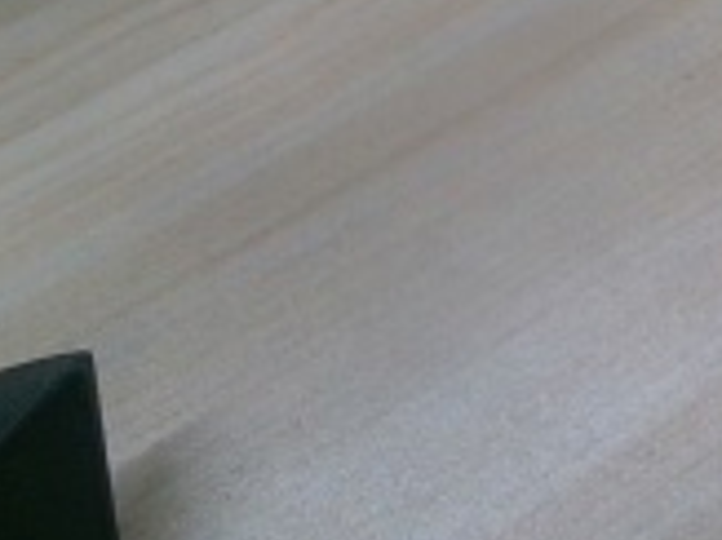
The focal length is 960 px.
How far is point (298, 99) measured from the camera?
0.129 meters

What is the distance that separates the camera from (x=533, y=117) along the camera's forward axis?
12.4 cm

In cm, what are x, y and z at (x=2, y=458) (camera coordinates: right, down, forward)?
(-2.6, 1.4, 7.3)

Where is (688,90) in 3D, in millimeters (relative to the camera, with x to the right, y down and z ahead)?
(43, -24, 124)

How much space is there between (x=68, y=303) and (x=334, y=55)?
0.047 m

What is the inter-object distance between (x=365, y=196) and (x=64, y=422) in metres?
0.051

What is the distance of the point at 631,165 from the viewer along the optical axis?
0.119m

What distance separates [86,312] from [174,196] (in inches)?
0.71

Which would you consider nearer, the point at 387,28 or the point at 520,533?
the point at 520,533

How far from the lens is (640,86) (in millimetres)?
125

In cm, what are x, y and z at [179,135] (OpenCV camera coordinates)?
(-2.3, -1.7, 12.9)

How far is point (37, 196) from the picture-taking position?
0.126 m

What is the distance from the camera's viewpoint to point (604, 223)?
115 millimetres

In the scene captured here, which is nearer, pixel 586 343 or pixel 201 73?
pixel 586 343

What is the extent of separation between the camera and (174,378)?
0.367 feet

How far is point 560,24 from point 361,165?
0.035 metres

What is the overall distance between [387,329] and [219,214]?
0.087ft

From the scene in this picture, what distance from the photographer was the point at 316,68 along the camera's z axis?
0.432 feet

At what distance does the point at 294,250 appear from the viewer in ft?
0.388

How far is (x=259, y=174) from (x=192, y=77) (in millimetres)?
19
